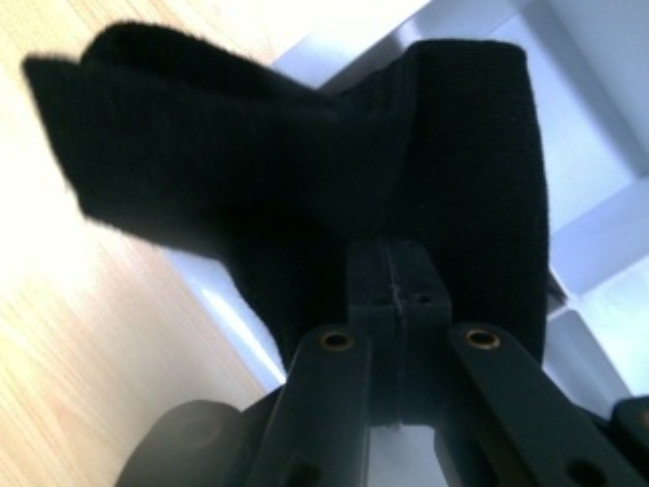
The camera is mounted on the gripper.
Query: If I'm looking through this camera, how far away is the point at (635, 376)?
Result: 0.162 m, roughly.
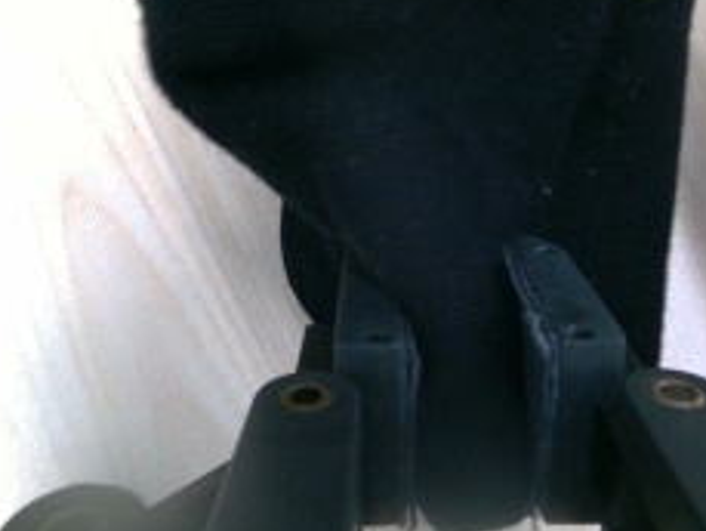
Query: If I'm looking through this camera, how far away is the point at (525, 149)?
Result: 0.101 m, roughly.
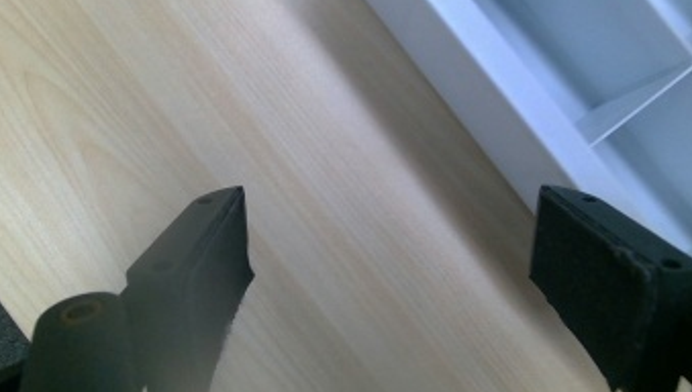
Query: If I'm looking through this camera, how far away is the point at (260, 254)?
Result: 0.196 m, roughly.
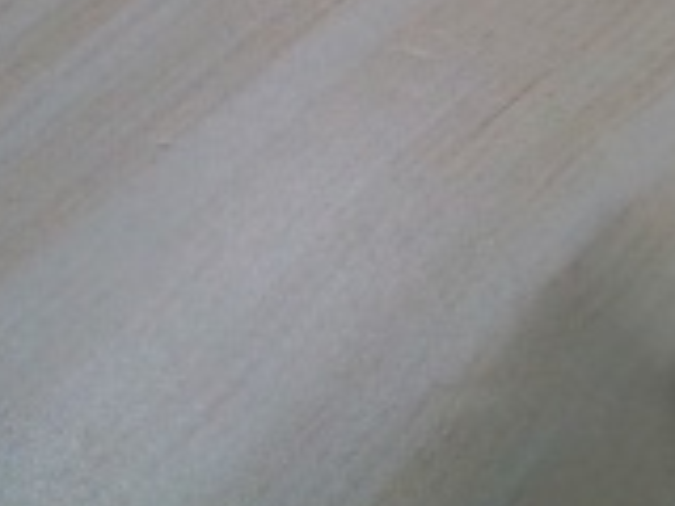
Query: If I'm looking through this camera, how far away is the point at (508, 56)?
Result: 0.124 m, roughly.
